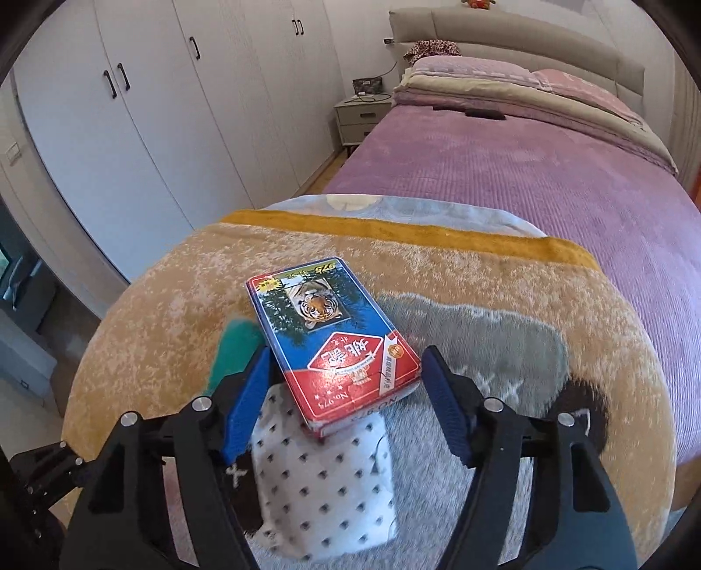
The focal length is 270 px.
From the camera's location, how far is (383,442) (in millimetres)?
106

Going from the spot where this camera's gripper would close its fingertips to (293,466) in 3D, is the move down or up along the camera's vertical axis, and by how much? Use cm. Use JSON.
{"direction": "down", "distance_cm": 4.0}

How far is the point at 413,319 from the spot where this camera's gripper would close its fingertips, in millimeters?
46

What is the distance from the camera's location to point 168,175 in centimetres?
78.9

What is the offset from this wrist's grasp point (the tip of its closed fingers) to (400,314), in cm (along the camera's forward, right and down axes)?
(2.7, 2.8, -1.9)

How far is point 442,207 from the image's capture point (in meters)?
0.215

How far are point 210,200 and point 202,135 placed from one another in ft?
0.964

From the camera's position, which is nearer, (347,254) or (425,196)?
(347,254)

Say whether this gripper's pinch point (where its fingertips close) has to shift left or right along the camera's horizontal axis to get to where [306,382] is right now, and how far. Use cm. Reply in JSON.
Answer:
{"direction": "left", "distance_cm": 1.9}

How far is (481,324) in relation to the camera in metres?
0.138

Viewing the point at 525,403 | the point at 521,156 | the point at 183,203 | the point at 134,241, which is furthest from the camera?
the point at 183,203

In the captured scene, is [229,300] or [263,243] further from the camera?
[263,243]

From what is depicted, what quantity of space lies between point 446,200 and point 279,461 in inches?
22.07

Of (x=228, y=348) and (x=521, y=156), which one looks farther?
(x=521, y=156)

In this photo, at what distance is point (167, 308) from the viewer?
19.8cm

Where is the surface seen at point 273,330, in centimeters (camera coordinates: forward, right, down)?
(12.2, -3.6, 2.1)

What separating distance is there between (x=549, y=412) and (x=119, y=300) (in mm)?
394

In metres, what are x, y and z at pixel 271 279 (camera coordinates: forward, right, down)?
(0.144, -0.043, -0.003)

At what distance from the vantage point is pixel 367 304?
13.9 centimetres

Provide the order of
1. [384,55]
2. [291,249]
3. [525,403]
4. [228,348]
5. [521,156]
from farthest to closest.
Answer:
[384,55]
[521,156]
[291,249]
[228,348]
[525,403]

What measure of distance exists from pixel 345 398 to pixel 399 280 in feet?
0.301

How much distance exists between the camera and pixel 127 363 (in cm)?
17.3

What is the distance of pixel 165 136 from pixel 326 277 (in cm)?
103.6

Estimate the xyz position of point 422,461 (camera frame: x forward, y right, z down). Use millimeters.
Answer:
(106, 35, 85)

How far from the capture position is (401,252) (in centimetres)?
19.0

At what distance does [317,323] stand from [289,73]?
1700mm

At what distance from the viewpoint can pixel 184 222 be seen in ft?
3.021
